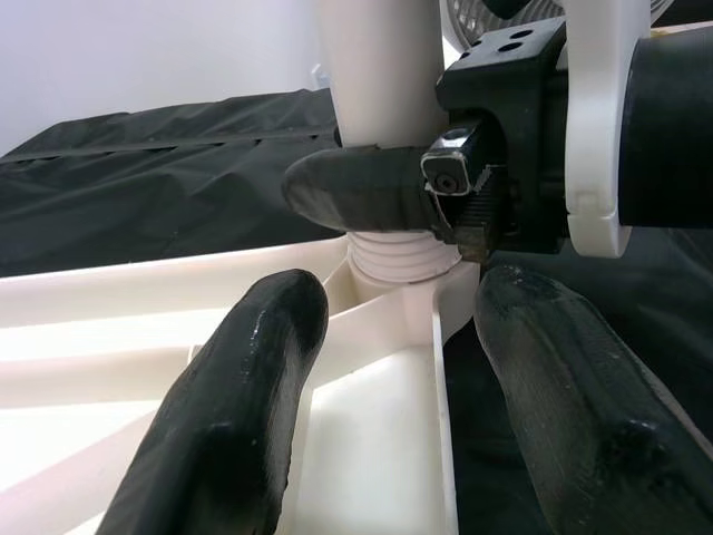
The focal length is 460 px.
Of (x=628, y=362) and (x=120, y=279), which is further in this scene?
(x=120, y=279)

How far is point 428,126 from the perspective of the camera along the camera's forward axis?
0.445 ft

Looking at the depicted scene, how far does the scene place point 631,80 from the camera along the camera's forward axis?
9.5 cm

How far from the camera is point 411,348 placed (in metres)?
0.17

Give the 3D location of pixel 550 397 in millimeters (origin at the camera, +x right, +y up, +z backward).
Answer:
(28, -19, -66)

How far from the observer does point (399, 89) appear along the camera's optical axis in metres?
0.13

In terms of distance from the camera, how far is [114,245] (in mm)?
289

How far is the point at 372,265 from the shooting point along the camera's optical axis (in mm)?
165

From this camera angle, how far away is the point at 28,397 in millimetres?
186

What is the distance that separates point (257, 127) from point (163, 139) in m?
0.10

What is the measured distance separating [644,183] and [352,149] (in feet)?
0.26

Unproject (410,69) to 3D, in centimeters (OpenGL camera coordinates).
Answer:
(1.4, 5.6, -12.7)

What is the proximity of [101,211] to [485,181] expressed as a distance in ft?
1.01

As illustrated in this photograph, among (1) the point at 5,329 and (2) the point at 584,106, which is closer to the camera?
(2) the point at 584,106

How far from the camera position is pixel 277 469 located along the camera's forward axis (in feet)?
0.21

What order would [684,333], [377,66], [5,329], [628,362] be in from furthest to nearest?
[5,329], [684,333], [377,66], [628,362]

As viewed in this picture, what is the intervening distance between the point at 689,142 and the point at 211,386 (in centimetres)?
10.1

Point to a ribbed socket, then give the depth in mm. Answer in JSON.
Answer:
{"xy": [397, 258], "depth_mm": 157}
